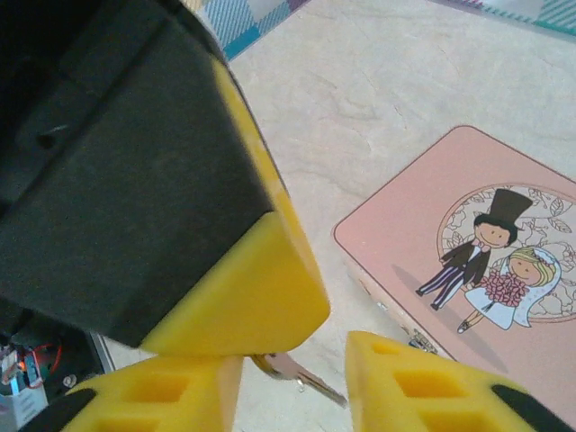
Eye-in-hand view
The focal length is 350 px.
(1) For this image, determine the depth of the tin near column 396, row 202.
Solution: 0.322 metres
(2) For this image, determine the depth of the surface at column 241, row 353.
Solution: 0.075 metres
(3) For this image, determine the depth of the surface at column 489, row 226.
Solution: 0.287 metres
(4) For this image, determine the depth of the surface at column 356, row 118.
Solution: 0.502 metres
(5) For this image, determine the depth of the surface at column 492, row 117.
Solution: 0.436 metres
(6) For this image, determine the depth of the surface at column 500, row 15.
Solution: 0.537 metres
